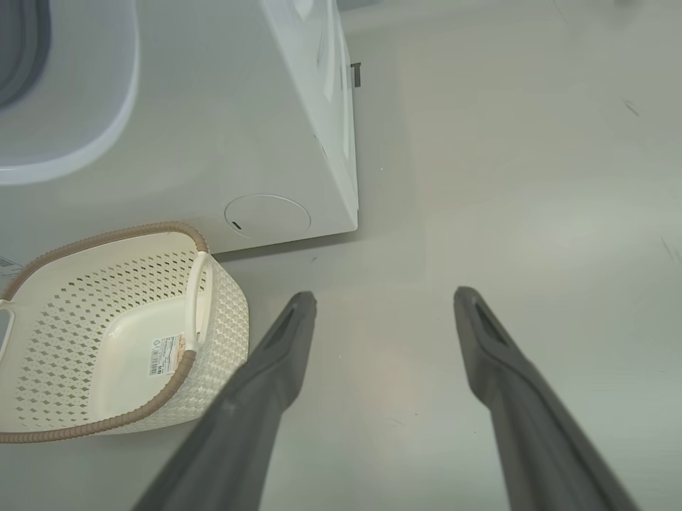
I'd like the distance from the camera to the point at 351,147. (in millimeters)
around 533 mm
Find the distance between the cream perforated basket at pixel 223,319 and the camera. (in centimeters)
around 41.8 cm
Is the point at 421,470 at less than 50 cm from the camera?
yep
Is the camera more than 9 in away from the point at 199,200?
yep
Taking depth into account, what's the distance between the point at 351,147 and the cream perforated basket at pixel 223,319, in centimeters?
around 30.1 cm
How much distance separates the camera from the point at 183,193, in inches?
around 17.0 in
